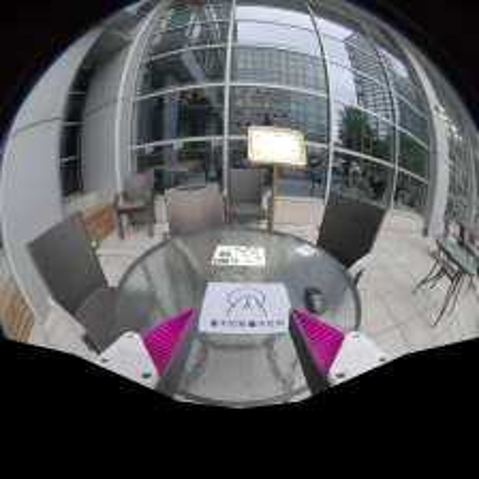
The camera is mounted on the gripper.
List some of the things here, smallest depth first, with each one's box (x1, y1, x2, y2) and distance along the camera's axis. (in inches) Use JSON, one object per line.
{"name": "black computer mouse", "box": [306, 287, 325, 314], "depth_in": 20.1}
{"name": "white printed box", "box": [199, 282, 291, 334], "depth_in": 21.0}
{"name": "small outdoor table", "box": [118, 227, 361, 406], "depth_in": 25.5}
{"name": "menu stand", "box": [248, 126, 306, 229], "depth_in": 48.5}
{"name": "brown wicker chair", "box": [316, 192, 387, 282], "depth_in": 49.2}
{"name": "brown wicker chair", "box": [165, 184, 225, 240], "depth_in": 62.4}
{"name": "wooden bench", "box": [83, 203, 118, 242], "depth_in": 96.3}
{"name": "brown wicker chair", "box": [113, 169, 156, 240], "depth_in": 110.6}
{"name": "brown wicker chair", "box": [225, 169, 267, 222], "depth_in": 110.9}

